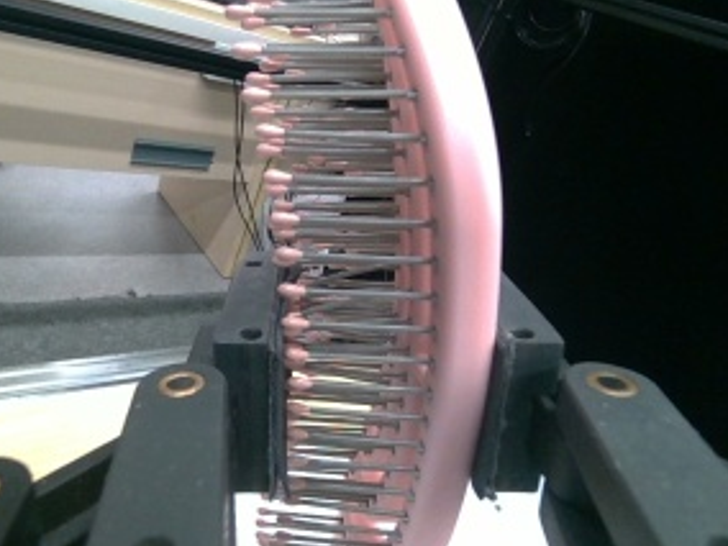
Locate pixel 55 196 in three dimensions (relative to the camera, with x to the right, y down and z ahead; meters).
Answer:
(-0.991, -0.247, 1.680)

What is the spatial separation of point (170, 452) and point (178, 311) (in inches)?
58.33

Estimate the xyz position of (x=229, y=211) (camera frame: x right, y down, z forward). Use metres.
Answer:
(-0.398, -0.181, 1.604)

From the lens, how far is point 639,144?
3.692 ft

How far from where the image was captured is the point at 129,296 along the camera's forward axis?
1.422 meters

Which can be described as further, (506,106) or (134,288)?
(134,288)

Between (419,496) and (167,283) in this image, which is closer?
(419,496)

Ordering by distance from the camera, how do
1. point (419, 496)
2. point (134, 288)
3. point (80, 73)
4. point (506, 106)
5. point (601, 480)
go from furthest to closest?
1. point (134, 288)
2. point (506, 106)
3. point (80, 73)
4. point (419, 496)
5. point (601, 480)

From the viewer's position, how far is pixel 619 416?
0.228ft

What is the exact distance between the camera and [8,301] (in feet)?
4.062

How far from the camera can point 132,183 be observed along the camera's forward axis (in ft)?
6.350

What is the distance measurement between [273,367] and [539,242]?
4.231 ft

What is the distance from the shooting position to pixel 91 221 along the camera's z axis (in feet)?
5.349

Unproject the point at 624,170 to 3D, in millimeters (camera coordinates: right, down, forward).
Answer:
(508, -203, 1152)

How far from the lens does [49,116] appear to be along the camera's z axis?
111.7cm

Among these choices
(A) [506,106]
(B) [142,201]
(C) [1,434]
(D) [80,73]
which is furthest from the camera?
(B) [142,201]

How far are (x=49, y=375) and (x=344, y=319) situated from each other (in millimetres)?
1247

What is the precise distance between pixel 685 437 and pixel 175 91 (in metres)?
1.342

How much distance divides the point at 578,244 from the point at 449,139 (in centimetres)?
123.9

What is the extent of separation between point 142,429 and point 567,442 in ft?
0.173

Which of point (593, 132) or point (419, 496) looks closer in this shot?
point (419, 496)

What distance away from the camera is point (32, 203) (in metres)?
1.596

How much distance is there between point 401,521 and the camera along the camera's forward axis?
0.092 meters
